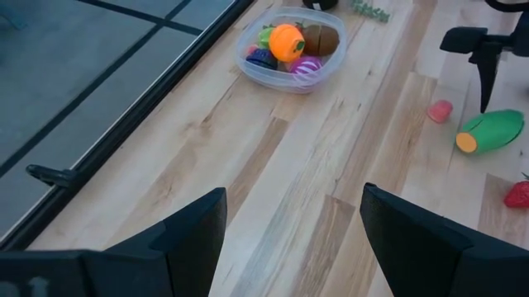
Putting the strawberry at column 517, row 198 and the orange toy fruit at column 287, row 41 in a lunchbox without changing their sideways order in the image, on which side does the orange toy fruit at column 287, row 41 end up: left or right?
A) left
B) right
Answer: A)
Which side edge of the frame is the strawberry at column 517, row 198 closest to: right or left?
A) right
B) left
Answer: A)
